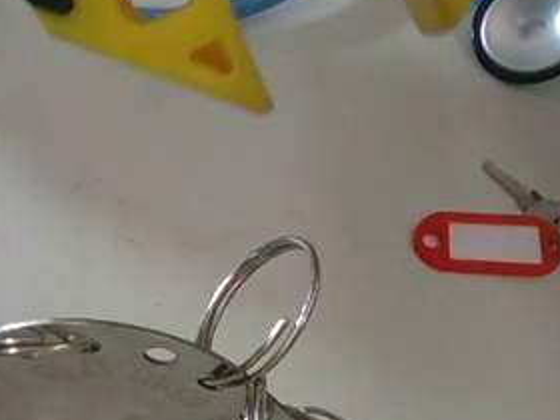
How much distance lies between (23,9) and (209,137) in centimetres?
10.6

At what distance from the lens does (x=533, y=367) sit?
0.798ft

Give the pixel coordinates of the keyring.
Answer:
(69, 417)

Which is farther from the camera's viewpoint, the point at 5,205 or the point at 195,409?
the point at 5,205

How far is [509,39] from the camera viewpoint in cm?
31.0

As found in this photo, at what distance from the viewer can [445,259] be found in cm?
26.1

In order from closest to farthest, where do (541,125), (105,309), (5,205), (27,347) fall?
(27,347), (105,309), (5,205), (541,125)

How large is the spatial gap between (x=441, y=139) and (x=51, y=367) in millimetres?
213

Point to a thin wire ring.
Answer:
[267, 309]

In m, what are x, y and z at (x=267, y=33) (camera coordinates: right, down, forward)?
(-0.006, -0.072, 0.323)

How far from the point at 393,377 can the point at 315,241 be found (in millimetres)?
53

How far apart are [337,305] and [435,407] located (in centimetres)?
4.4

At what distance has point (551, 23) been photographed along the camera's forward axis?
0.31 metres

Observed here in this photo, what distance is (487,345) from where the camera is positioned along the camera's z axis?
9.70 inches

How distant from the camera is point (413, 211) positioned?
10.81 inches

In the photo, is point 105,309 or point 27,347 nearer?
point 27,347

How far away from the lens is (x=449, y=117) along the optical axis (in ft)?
0.98

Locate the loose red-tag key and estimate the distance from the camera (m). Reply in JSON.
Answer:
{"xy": [491, 245], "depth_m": 0.263}

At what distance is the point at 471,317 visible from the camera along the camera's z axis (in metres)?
0.25

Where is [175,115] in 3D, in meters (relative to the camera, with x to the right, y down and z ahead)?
(-0.040, -0.036, 0.295)
